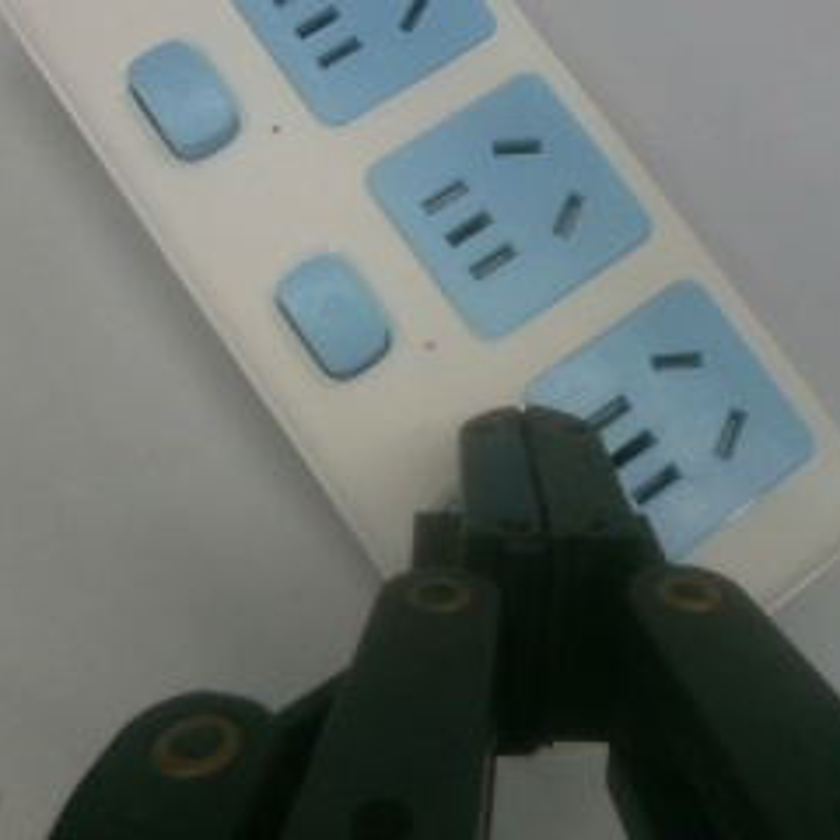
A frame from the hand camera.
Of the small blue switch at pixel (180, 92) and the power strip at pixel (435, 253), how many sit further right in the photo than the power strip at pixel (435, 253): one or none? None.
If someone who confuses left with right were asked to point at the object on the right here, which would they point at, the small blue switch at pixel (180, 92) or the power strip at pixel (435, 253)? The small blue switch.
